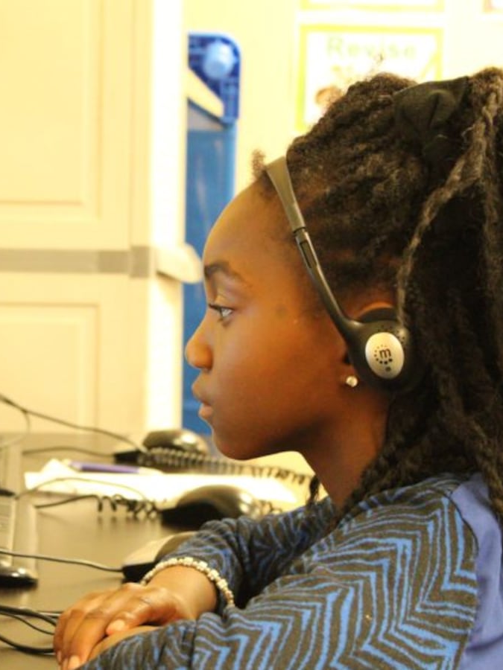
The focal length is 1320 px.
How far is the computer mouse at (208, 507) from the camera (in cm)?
150.7
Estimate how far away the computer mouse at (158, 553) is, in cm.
123.7
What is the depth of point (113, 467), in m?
1.887
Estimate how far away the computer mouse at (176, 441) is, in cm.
205.3
